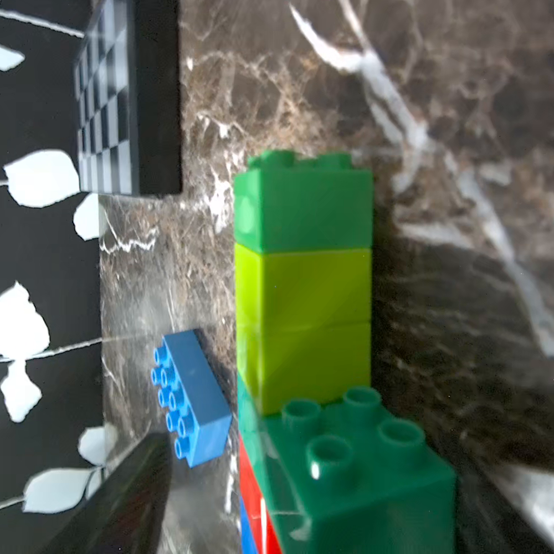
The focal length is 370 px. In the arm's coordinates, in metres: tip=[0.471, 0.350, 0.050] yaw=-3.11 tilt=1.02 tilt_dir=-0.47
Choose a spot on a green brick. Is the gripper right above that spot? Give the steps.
Green brick: at (301, 201)
Going straight down, the gripper lands at: (380, 408)
Gap right in the picture ≈ 0.003 m
Gap up in the picture ≈ 0.057 m
Picture right, in the arm's axes = (cos(yaw), sin(yaw)) = (cos(-3.11), sin(-3.11)) = (-1.000, -0.032)
Picture up, in the arm's axes = (-sin(yaw), cos(yaw)) = (0.032, -1.000)
Move = gap right · picture right + gap up · picture up = 0.003 · (-1.000, -0.032) + 0.057 · (0.032, -1.000) = (-0.001, -0.057) m
Goal = tip + move = (0.471, 0.350) + (-0.001, -0.057) = (0.470, 0.293) m
Length of the move = √((-0.001)² + (-0.057)²) = 0.057 m
Lined up (within 0.02 m)? 0.057 ≥ 0.02, so no
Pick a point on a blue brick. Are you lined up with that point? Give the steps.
Blue brick: at (190, 393)
Going straight down, the gripper lands at: (380, 408)
Gap right in the picture ≈ -0.119 m
Gap up in the picture ≈ -0.037 m (measured in the arm's xy plane; from this camera angle, the point appears above the landing spot)
Picture right, in the arm's axes = (cos(yaw), sin(yaw)) = (cos(-3.11), sin(-3.11)) = (-1.000, -0.032)
Picture up, in the arm's axes = (-sin(yaw), cos(yaw)) = (0.032, -1.000)
Move = gap right · picture right + gap up · picture up = -0.119 · (-1.000, -0.032) + (-0.037) · (0.032, -1.000) = (0.118, 0.041) m
Goal = tip + move = (0.471, 0.350) + (0.118, 0.041) = (0.589, 0.391) m
Length of the move = √(0.118² + 0.041²) = 0.125 m
Lined up (within 0.02 m)? 0.125 ≥ 0.02, so no
